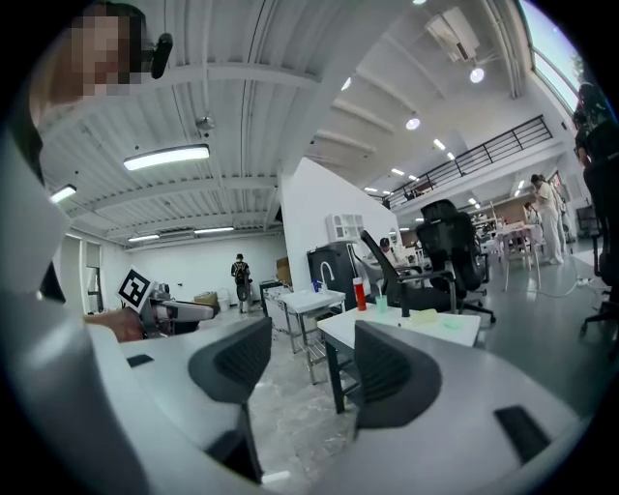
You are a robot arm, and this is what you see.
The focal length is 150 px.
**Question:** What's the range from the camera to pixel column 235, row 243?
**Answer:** 4.69 meters

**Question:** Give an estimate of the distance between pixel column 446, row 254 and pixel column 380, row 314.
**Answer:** 0.89 meters

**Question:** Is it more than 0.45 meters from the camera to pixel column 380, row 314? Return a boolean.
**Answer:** True

